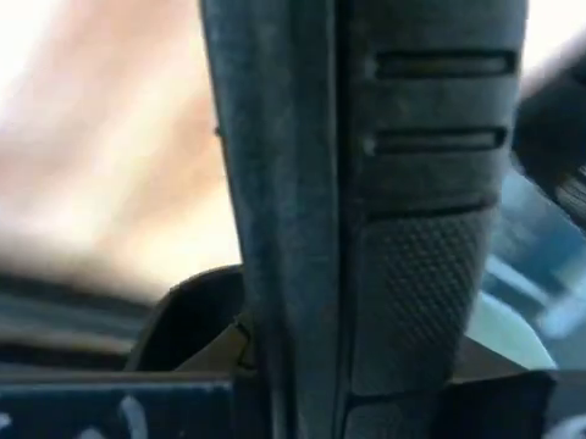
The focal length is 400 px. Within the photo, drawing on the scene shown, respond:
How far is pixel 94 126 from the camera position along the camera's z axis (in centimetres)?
16.5

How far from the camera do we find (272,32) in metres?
0.042

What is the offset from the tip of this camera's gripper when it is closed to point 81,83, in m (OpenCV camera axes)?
(-0.090, -0.072, 0.039)

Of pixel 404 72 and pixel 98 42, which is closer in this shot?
pixel 404 72

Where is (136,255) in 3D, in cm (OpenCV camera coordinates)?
(-9.7, 2.2, 24.4)

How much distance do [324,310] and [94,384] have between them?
3.0 cm

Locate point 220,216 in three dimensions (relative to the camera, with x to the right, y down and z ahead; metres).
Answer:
(-0.044, -0.002, 0.242)

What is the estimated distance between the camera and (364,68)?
43mm

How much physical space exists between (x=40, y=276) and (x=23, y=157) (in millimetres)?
87

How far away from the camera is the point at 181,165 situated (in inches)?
7.86

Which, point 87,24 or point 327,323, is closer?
point 327,323

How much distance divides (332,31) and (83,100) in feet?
0.474

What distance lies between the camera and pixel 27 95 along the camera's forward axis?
0.476ft

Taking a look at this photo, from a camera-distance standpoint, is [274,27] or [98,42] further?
[98,42]

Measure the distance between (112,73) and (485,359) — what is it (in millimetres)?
154

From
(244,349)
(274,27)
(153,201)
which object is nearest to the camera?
(274,27)

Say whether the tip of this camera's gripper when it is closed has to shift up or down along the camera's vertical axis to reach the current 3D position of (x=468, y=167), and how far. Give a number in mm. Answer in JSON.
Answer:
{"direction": "up", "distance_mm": 26}

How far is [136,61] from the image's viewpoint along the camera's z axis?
150 mm

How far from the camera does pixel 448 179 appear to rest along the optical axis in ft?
0.160

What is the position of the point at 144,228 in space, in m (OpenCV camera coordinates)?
(-0.087, 0.005, 0.230)

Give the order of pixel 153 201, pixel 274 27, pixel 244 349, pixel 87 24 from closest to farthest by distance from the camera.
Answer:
1. pixel 274 27
2. pixel 244 349
3. pixel 87 24
4. pixel 153 201

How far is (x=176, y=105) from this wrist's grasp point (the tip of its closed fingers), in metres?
0.110

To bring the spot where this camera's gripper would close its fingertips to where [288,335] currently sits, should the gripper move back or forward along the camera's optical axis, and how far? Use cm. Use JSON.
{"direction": "back", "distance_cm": 5.3}

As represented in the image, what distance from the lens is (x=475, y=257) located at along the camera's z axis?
5.3 cm

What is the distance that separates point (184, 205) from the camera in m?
0.224

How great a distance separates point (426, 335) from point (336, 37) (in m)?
0.041
